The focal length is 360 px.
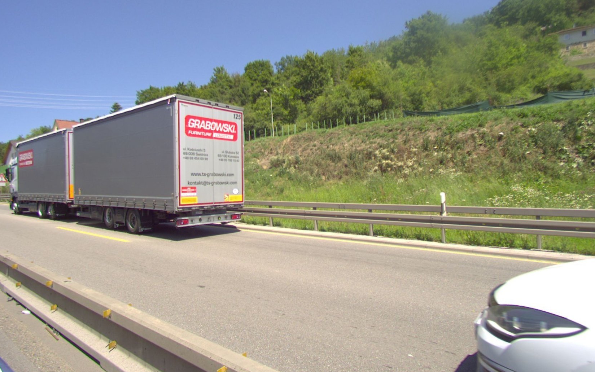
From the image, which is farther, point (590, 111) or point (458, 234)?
point (590, 111)

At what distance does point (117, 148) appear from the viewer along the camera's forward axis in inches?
470

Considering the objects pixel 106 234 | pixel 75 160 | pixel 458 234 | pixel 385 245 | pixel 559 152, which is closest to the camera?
pixel 385 245

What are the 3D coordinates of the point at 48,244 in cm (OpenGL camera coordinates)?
(-703, -159, -983)

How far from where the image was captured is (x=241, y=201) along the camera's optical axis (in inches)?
394

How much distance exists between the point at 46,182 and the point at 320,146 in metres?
18.6

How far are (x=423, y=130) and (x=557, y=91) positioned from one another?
25.6 m

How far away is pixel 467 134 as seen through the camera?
74.9 ft

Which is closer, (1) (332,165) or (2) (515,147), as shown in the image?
(2) (515,147)

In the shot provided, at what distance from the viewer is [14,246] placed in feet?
30.7

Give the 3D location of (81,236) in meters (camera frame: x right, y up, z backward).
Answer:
(-7.01, -1.59, -11.36)

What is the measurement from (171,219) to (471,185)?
44.6 feet

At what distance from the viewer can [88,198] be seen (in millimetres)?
14470

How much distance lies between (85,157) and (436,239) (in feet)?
42.6

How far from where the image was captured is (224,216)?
9.76 meters

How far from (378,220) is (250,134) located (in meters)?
4.32

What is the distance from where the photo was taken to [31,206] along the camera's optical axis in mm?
18418

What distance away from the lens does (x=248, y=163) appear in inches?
402

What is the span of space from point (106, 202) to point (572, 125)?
22629 mm

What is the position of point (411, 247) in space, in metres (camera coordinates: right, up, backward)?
(2.66, -1.40, -8.59)

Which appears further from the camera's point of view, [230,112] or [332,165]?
[332,165]

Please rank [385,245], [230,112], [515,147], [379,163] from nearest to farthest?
[385,245] → [230,112] → [515,147] → [379,163]

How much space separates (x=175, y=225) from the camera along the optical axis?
433 inches
